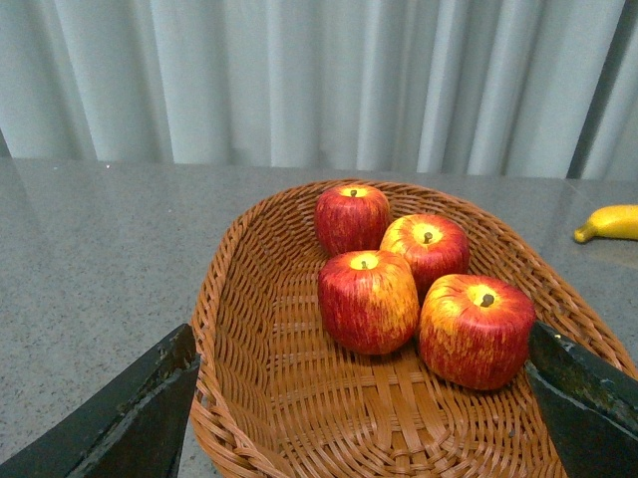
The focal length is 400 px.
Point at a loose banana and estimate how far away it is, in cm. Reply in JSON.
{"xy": [610, 222], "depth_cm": 44.7}
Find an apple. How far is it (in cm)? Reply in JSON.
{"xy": [476, 330], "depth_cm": 22.5}
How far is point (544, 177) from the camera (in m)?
0.636
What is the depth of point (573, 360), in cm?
8.3
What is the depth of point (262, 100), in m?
0.625
